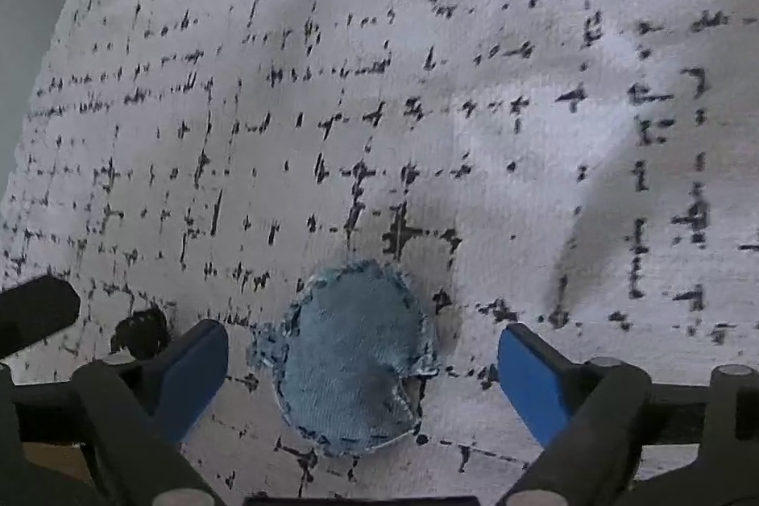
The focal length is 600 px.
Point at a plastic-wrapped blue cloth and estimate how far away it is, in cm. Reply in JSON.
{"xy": [342, 352], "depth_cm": 18.1}
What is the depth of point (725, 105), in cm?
14.0
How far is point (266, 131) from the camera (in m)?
0.254
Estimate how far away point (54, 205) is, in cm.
35.4
